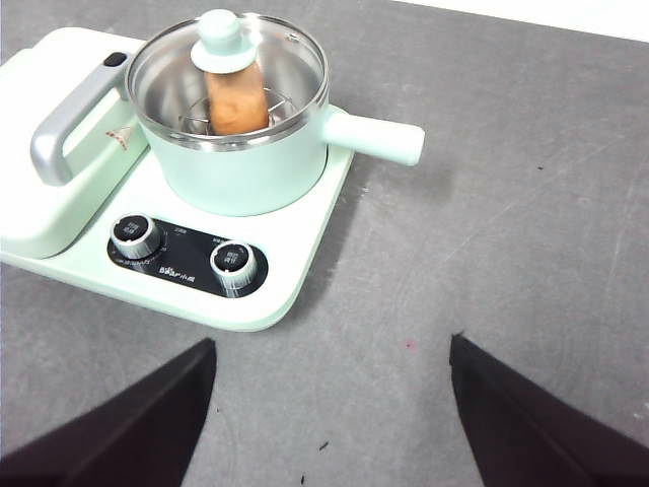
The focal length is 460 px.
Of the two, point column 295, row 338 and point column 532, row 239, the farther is point column 532, row 239.
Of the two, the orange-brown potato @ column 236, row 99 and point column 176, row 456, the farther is the orange-brown potato @ column 236, row 99.
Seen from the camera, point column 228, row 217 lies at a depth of thirty-nine centimetres.
